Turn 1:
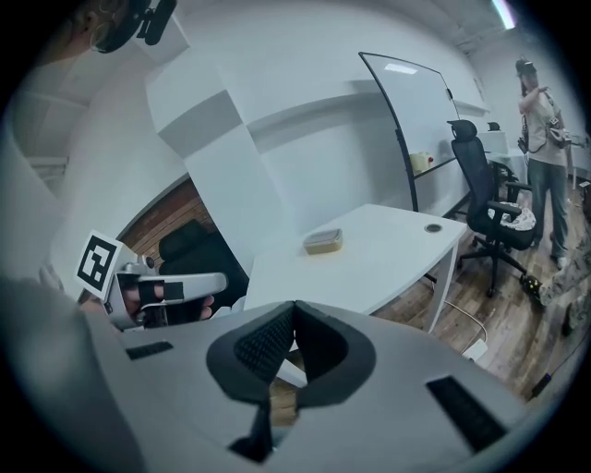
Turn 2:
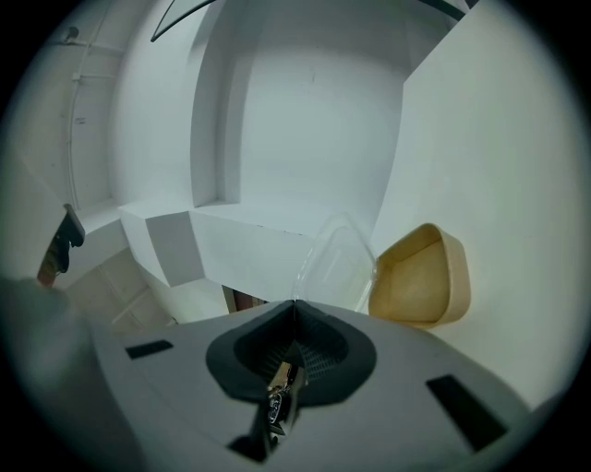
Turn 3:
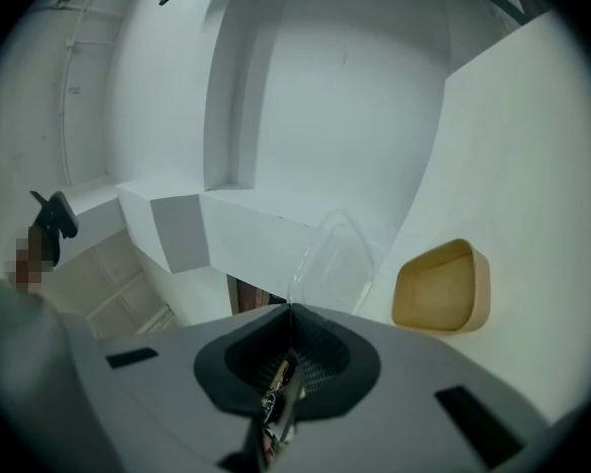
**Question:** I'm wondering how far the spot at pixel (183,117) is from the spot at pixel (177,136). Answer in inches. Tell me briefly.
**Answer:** Approximately 3 inches.

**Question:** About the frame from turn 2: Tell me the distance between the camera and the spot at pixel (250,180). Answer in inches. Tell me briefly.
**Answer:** Its depth is about 24 inches.

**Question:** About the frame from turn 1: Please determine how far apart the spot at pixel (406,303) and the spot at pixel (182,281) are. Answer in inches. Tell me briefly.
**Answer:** The distance is about 50 inches.

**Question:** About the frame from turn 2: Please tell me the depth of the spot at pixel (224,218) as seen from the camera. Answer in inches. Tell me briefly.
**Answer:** The depth is 20 inches.

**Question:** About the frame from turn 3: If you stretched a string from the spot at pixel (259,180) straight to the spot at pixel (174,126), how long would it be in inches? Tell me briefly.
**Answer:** Around 18 inches.

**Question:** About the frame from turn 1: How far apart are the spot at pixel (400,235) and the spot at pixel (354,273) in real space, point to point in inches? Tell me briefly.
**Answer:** I get 9 inches.

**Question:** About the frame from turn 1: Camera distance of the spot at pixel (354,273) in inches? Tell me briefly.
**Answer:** About 15 inches.

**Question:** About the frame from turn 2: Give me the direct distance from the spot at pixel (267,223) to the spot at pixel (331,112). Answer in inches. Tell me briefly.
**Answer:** Estimated: 19 inches.

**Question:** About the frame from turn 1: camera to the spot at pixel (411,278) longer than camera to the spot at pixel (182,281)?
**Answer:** yes

